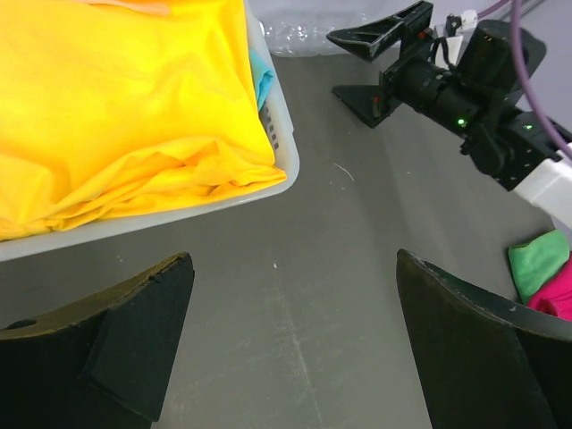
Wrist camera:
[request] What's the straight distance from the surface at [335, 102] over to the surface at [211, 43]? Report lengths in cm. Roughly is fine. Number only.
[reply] 24
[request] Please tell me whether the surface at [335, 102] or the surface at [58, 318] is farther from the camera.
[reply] surface at [335, 102]
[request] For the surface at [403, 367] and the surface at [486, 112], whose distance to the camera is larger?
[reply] surface at [403, 367]
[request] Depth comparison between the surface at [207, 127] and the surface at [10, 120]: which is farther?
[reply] surface at [207, 127]
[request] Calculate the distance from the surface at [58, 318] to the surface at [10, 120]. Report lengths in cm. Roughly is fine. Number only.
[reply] 24
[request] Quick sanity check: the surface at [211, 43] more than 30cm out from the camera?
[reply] Yes
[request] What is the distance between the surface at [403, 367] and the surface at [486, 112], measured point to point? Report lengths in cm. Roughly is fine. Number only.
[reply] 35
